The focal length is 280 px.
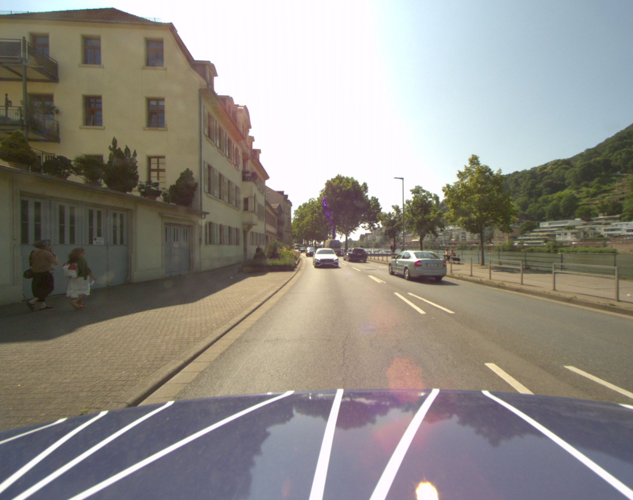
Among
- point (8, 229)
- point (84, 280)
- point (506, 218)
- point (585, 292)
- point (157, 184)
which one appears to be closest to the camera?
point (84, 280)

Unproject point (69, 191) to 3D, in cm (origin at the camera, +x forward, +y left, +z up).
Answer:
(975, 780, 188)

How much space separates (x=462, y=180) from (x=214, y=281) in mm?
17492

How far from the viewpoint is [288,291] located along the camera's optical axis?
11.0 m

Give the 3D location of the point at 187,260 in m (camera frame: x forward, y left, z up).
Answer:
(16.84, 7.19, -0.59)

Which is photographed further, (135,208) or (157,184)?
(157,184)

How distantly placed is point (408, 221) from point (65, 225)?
28.3m

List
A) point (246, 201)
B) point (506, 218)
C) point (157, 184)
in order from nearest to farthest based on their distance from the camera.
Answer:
point (157, 184)
point (506, 218)
point (246, 201)

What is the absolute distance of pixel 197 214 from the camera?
1673 centimetres

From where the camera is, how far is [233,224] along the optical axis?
80.4 feet

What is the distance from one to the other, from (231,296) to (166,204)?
340 inches

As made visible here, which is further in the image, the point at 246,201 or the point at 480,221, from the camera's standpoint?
the point at 246,201

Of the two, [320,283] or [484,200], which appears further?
[484,200]

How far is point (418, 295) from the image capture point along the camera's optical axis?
10.2m

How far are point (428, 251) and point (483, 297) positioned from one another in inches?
891

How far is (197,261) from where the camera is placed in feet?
57.0

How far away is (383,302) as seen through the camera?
349 inches

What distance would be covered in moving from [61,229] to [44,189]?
1412 millimetres

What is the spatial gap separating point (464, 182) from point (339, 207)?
30019mm

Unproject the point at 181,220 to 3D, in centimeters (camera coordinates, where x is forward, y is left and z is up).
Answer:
(1546, 697, 157)

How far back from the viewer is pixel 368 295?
10.1m

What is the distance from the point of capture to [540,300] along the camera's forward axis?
8.54 metres

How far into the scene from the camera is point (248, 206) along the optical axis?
30339mm
